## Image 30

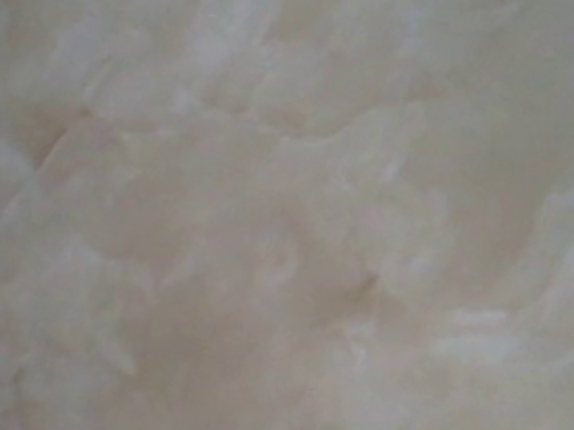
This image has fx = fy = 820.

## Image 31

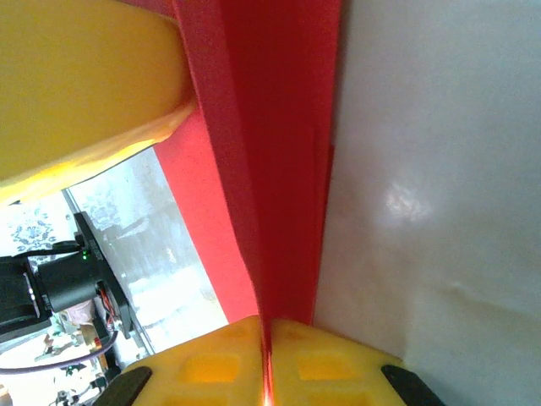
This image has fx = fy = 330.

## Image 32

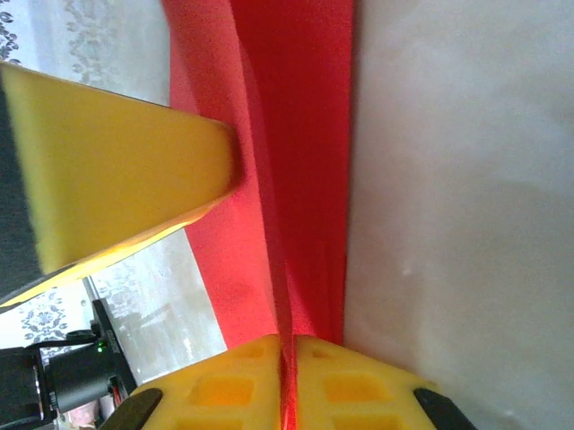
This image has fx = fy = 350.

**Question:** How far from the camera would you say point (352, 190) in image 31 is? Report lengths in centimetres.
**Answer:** 6.3 centimeters

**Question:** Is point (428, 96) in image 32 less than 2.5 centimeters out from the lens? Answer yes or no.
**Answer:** no

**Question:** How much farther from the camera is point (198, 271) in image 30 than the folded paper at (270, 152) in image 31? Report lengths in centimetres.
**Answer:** 18.2 centimeters

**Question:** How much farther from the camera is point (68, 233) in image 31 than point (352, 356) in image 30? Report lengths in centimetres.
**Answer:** 49.7 centimeters

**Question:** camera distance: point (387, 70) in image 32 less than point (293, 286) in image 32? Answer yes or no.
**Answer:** yes

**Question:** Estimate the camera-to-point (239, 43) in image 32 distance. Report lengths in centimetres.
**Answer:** 8.7 centimeters

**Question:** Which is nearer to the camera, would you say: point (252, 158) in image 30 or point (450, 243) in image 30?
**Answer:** point (450, 243) in image 30

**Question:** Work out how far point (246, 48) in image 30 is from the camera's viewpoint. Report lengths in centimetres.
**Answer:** 25.7 centimeters

